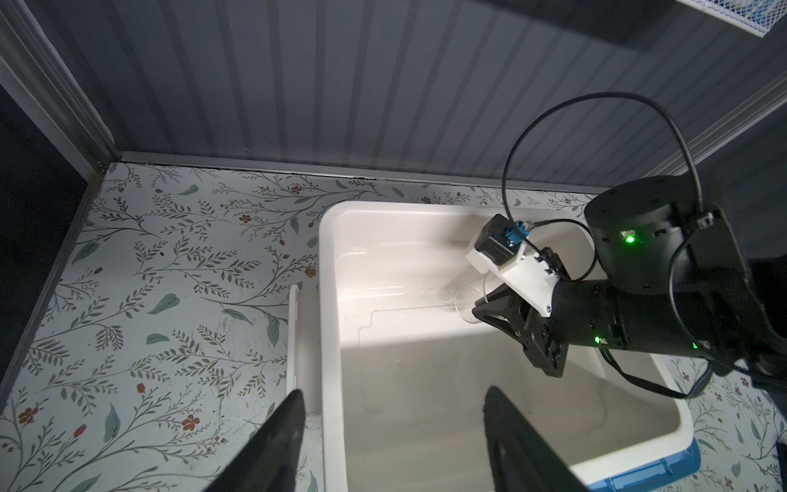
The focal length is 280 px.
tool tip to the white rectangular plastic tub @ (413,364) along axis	0.207m
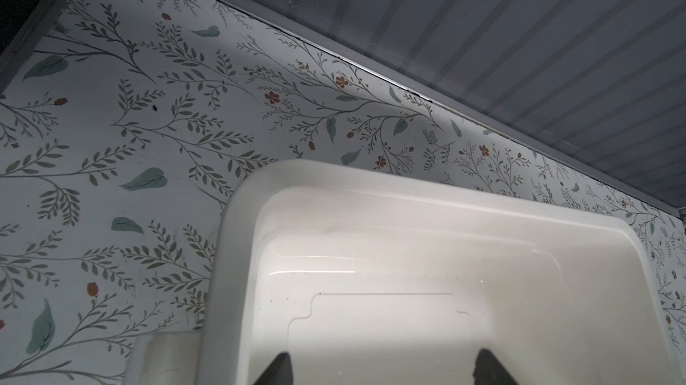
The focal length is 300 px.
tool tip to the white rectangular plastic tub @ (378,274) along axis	0.195m
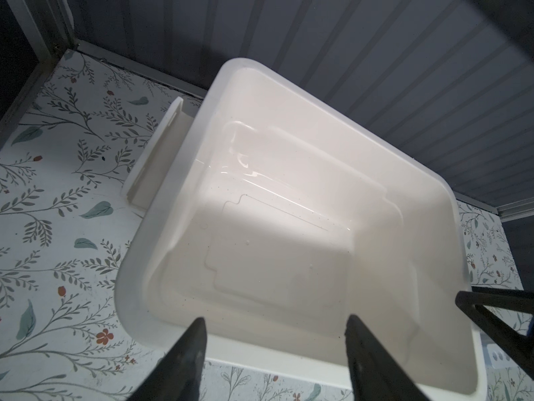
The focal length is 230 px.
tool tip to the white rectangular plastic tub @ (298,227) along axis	0.259m
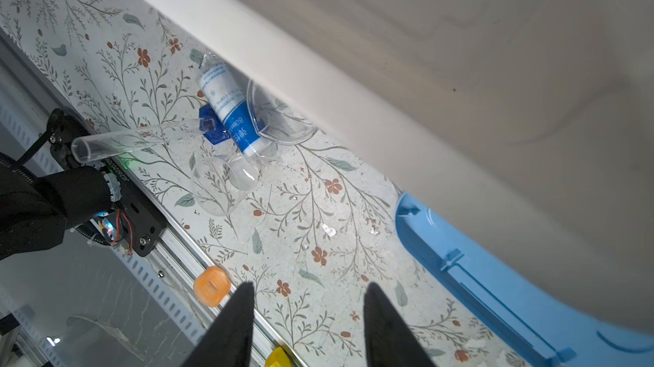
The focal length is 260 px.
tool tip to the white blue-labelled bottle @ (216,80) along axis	0.172m
